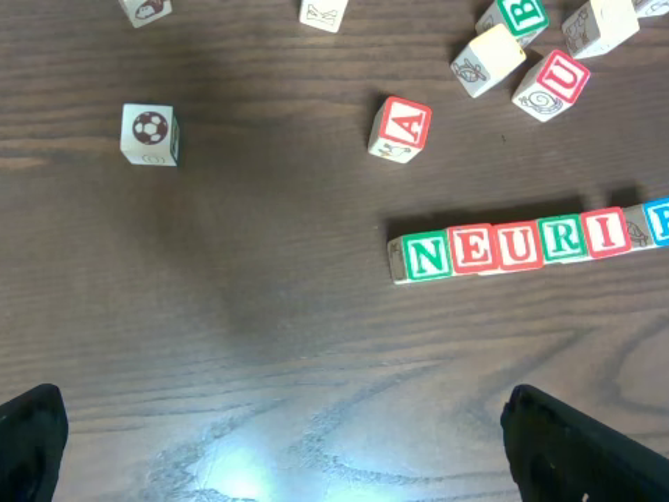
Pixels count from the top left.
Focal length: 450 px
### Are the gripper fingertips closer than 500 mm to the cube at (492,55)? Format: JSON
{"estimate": true}

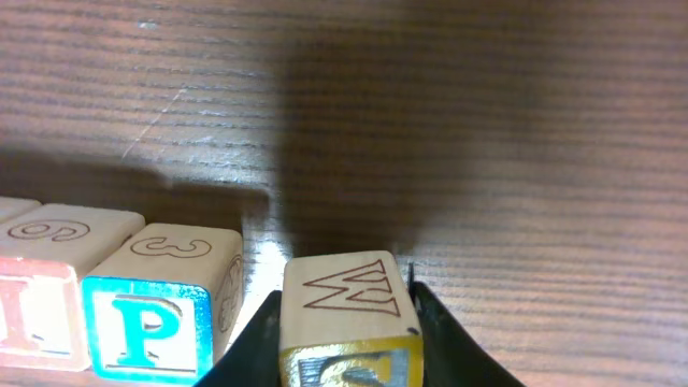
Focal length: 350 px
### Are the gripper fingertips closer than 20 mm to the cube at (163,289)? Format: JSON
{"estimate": false}

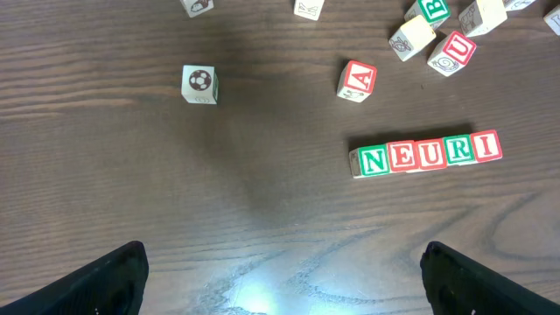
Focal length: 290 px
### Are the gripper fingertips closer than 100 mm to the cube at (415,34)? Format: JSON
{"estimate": false}

